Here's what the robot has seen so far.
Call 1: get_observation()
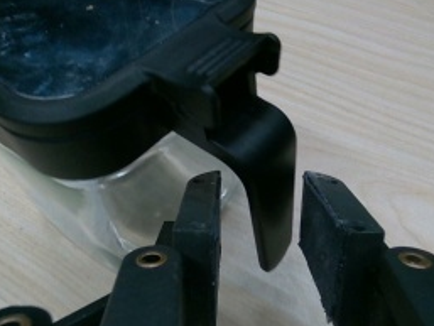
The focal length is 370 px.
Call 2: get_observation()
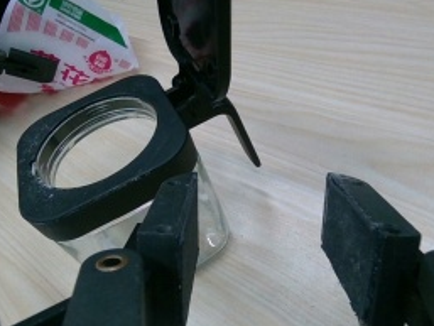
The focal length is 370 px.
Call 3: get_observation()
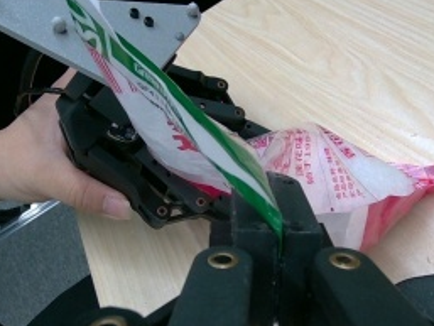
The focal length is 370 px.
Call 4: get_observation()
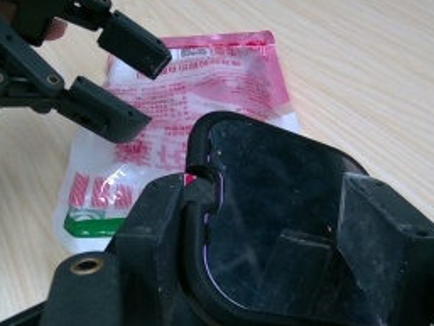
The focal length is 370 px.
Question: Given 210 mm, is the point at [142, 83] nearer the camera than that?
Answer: No.

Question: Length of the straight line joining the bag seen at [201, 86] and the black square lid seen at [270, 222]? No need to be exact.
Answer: Around 190 mm.

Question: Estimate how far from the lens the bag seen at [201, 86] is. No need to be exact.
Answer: Around 279 mm.

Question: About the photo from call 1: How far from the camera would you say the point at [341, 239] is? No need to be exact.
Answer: Around 71 mm.

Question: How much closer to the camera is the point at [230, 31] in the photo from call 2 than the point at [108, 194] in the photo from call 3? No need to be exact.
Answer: 86 mm.

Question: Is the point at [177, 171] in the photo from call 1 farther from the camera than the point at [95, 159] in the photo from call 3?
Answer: No.

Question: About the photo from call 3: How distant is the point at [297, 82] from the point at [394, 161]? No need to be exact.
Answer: Around 110 mm.

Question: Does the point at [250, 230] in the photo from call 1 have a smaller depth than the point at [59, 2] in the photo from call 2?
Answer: Yes.

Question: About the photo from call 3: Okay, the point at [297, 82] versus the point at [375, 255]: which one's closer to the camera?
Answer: The point at [375, 255].

